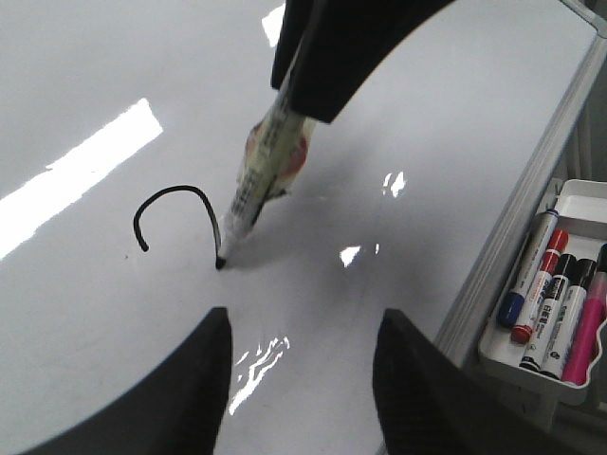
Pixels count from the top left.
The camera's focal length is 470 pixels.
Along the gripper's pointing direction, the marker at pixel x=249, y=185 lies ahead of the fingertips by 4.1 inches.
Relative to where the jaws point in the wrist view, the marker at pixel x=249, y=185 is 0.3 inches up.
Taken left-right from the claw, the marker at pixel x=249, y=185 is located 0.9 inches to the left.
